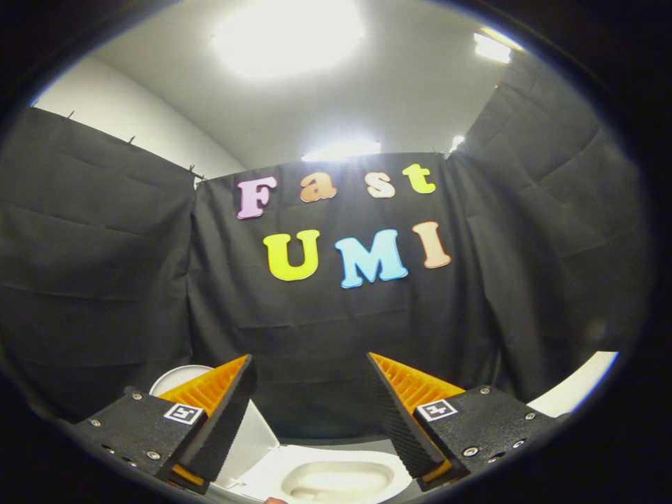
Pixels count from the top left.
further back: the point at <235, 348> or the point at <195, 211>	The point at <195, 211>.
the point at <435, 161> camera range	1.6 meters.
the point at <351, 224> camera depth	1.4 meters.
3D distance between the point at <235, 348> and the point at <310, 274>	0.7 meters.
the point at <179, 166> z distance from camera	1.3 meters.
